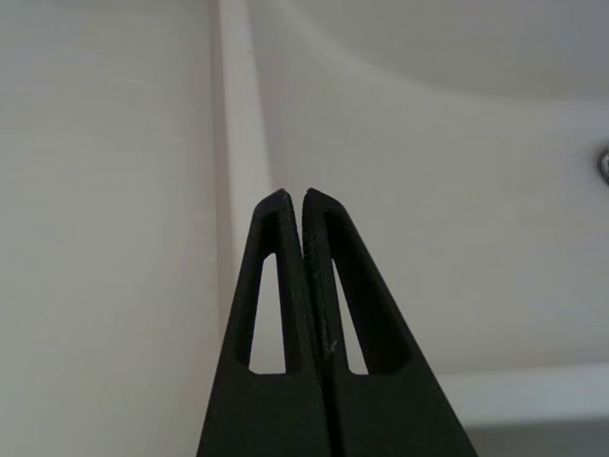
Q: Give the 3D distance separating point (121, 224) and point (322, 132). Answer in cm.
A: Point (322, 132) lies at a distance from point (121, 224) of about 17.3 centimetres.
Q: Give the 3D distance separating point (598, 141) and point (480, 200). Answer in cm.
A: Point (480, 200) lies at a distance from point (598, 141) of about 12.8 centimetres.
Q: Give the 3D distance separating point (124, 137) and point (157, 386). Answer in cm.
A: Point (157, 386) lies at a distance from point (124, 137) of about 15.3 centimetres.
Q: Work out which of point (121, 224) and point (157, 386) is closer to the camera.
A: Of point (121, 224) and point (157, 386), nearest the camera position is point (157, 386).
Q: What is the distance between the camera and point (480, 200) in cm?
A: In camera coordinates, point (480, 200) has a depth of 38.0 centimetres.
Q: Which is the more distant of point (124, 137) and point (322, 132)?
A: Out of point (124, 137) and point (322, 132), the one further from the camera is point (322, 132).
Q: Does point (598, 141) or point (58, 301) sit farther from the camera?
A: Given point (598, 141) and point (58, 301), the farther one from the lens is point (598, 141).
